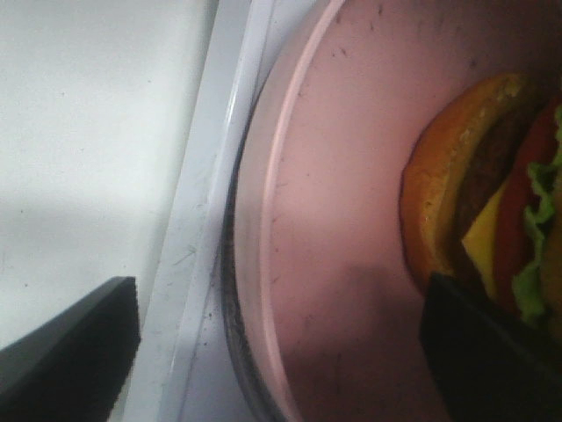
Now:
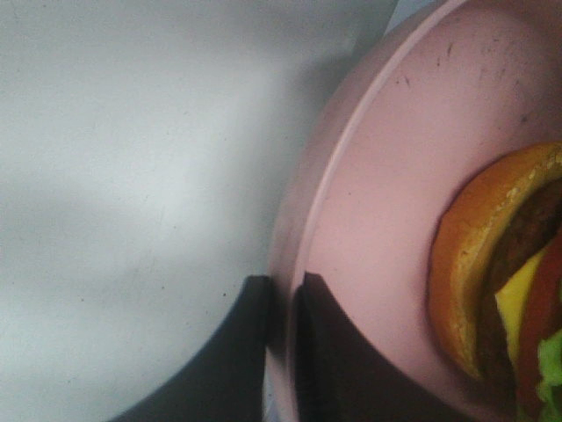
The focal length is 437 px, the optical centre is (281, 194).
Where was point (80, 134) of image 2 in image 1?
out of view
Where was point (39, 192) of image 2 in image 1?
out of view
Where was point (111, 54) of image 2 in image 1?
out of view
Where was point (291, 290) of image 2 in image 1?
moved
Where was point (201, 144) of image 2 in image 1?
[27, 110]
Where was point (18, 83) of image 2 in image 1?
out of view
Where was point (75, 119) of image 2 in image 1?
out of view
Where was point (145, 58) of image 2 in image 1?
out of view
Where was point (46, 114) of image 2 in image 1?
out of view
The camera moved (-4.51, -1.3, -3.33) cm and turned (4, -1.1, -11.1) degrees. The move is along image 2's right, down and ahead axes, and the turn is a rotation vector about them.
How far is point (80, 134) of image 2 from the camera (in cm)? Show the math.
Match in image 1: out of view, so can't triangulate
Depth ~ 16.7 cm
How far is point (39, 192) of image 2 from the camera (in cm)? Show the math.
Match in image 1: out of view, so can't triangulate
Depth ~ 16.4 cm
